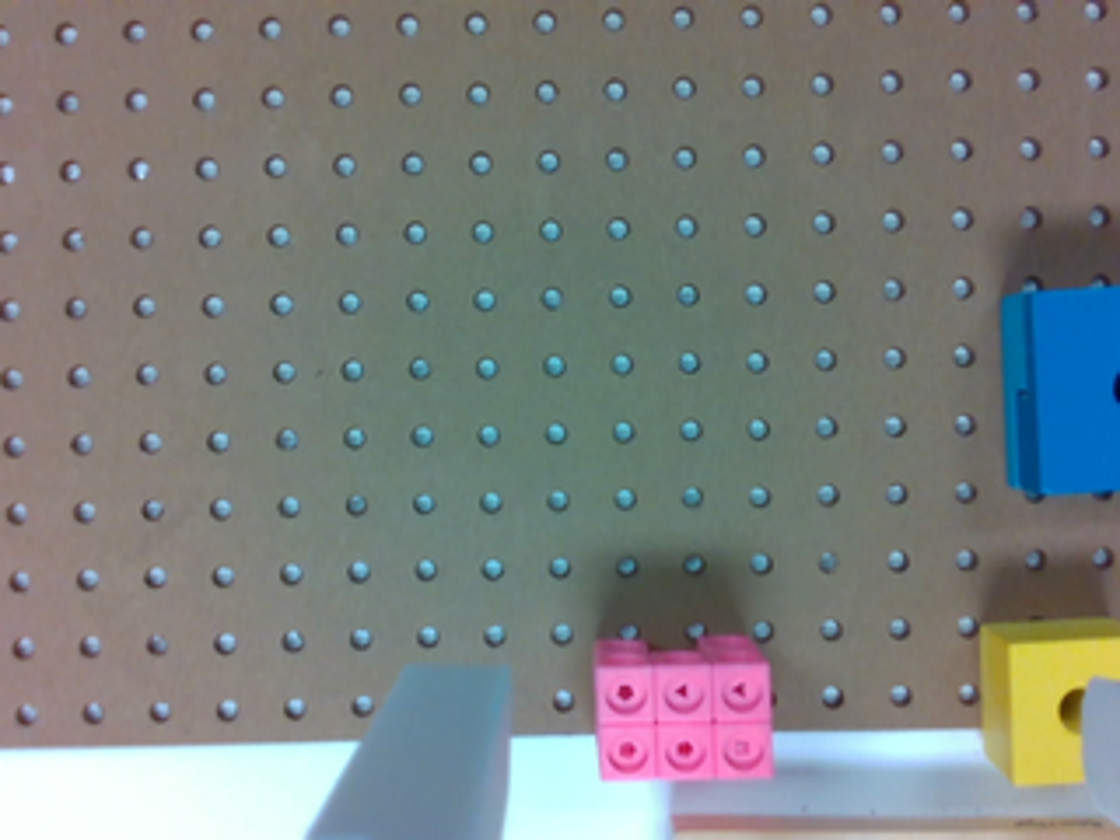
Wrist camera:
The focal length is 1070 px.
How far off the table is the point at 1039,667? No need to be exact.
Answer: approximately 27 millimeters
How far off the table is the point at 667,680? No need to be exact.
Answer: approximately 40 millimeters
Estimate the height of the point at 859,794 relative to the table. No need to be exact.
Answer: approximately 0 millimeters
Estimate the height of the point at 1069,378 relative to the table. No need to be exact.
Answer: approximately 31 millimeters
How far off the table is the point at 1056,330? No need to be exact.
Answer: approximately 31 millimeters
